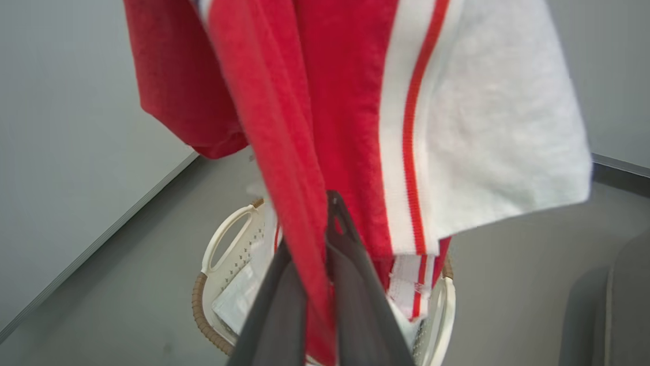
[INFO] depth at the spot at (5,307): 0.403 metres
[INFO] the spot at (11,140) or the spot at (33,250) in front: The spot at (11,140)
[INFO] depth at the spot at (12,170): 0.358 metres
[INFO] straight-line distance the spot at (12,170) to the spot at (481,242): 0.746 metres
